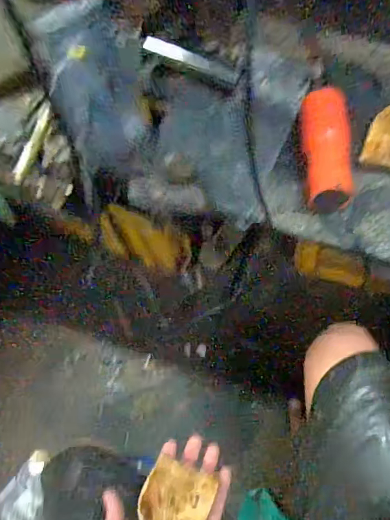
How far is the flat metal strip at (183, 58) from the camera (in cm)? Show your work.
Edge pixels: (142, 43), (237, 80)
Real size ≈ 11.9 cm
Size in pixels = sqrt((237 - 142)^2 + (80 - 43)^2) = 102 px
Focal length ≈ 450 px
Distance from the camera = focal length * real size / size in pixels = 450 * 11.9 / 102 = 52.5 cm
